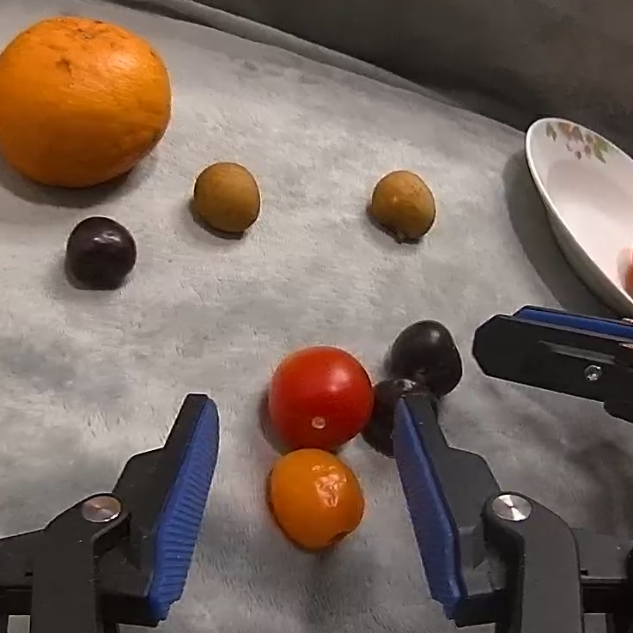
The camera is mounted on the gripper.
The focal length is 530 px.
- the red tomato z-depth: 14.2 centimeters
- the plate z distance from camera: 31.7 centimeters
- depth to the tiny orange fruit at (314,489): 12.8 centimeters
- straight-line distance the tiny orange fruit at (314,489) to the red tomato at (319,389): 2.8 centimeters
